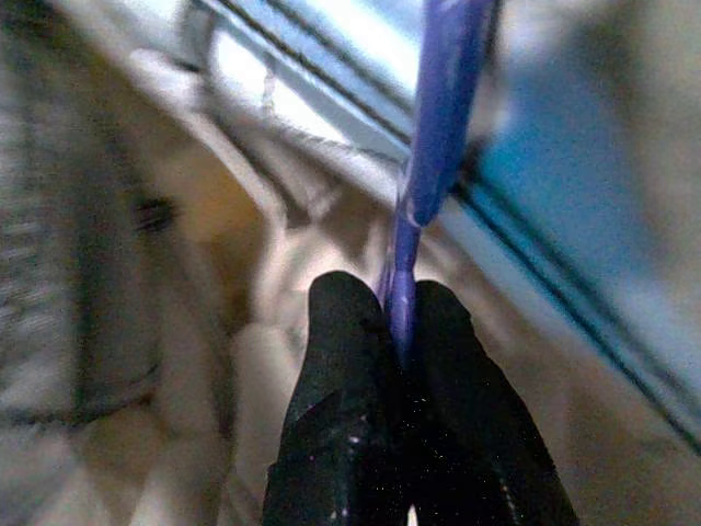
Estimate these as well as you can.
does the spot at pixel (302, 385) exceed 3 centimetres in distance from the camera yes
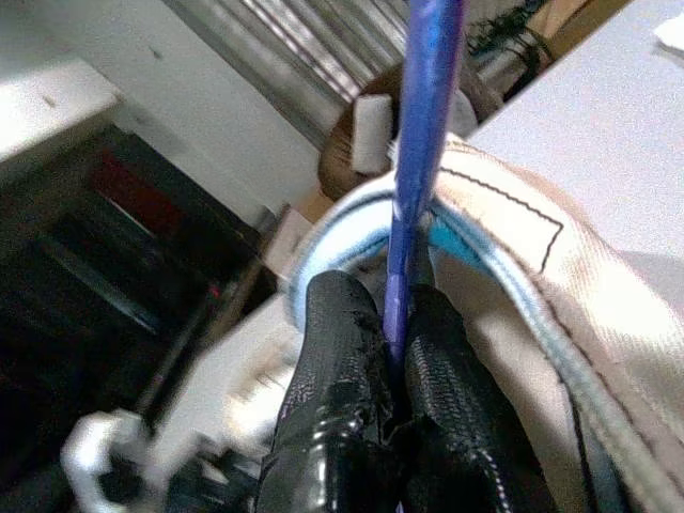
does the spot at pixel (390, 359) exceed 16 centimetres in distance from the camera no
